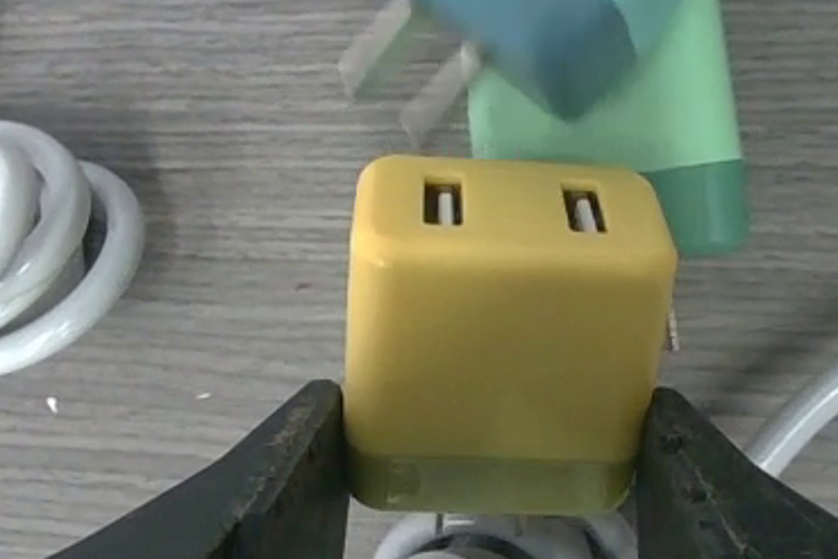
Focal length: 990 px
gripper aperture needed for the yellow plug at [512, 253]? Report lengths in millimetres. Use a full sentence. For the yellow plug at [512, 253], the width is 39 mm.
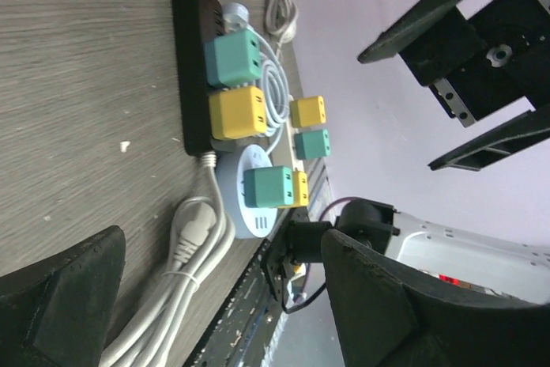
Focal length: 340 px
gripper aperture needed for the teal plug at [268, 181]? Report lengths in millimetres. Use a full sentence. For the teal plug at [268, 181], the width is 50 mm.
